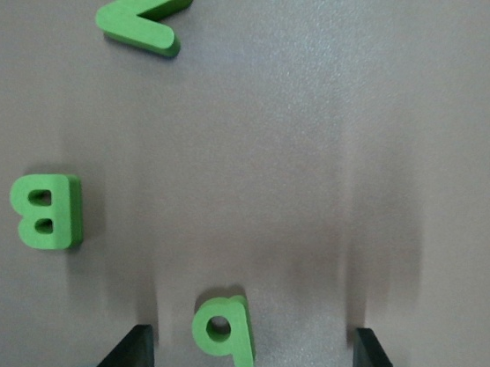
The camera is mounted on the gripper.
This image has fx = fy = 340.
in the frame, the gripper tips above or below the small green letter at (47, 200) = below
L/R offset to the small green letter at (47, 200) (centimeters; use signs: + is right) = -8.8
